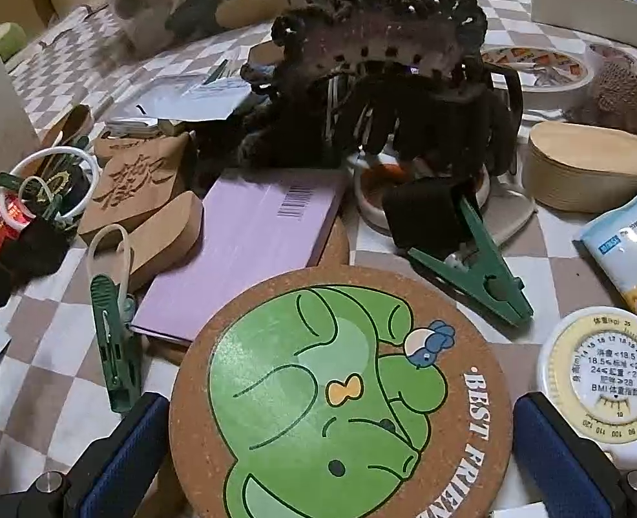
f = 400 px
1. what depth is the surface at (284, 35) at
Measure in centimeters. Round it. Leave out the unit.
14
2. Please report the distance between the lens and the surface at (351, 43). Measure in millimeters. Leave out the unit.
139
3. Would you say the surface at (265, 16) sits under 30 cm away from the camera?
No
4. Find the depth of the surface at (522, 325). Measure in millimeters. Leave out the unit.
127
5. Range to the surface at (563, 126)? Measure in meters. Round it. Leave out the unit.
0.15
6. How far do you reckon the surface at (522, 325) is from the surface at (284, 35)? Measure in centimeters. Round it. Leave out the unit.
14
